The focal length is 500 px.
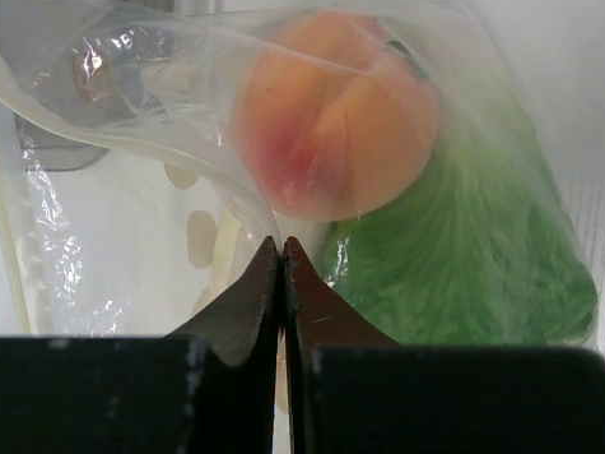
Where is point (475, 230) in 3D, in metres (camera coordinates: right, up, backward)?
(0.088, -0.001, -0.252)

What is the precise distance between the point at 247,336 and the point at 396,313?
175mm

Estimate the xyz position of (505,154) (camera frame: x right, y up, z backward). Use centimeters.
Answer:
(10.7, 3.8, -26.0)

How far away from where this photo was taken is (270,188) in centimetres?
21.0

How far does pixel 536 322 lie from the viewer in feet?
0.843

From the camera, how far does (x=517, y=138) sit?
0.265 metres

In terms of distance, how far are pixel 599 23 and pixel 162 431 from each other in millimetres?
331

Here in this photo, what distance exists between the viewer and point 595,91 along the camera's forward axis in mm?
279

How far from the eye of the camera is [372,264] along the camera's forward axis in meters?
0.248

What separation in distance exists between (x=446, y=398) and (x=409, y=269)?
22.2cm

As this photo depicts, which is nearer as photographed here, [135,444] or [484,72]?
[135,444]

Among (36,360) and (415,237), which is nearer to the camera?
(36,360)

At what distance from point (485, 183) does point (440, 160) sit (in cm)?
2.8

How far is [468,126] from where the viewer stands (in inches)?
10.18

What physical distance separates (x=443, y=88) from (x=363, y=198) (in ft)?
0.265

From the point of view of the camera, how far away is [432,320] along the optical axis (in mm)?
248

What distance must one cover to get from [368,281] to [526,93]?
0.152m

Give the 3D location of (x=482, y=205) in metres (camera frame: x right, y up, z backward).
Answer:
(0.092, 0.011, -0.254)

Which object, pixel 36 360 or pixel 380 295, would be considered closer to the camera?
pixel 36 360

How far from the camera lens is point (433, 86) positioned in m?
0.257

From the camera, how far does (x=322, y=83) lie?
0.211 m
